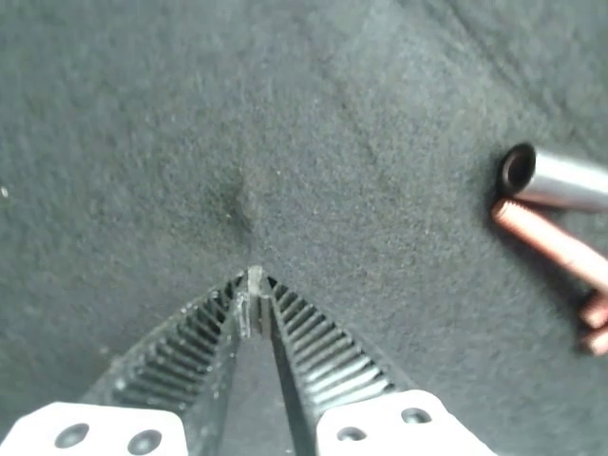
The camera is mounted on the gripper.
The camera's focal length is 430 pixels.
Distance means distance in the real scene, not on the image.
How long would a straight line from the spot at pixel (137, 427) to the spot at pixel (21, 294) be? About 0.077 m.
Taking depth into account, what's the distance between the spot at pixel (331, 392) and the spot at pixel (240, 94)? Around 0.088 m.
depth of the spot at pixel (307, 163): Looks like 0.134 m.
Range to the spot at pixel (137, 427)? The depth is 0.071 m.
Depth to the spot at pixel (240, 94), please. Depth: 0.128 m.
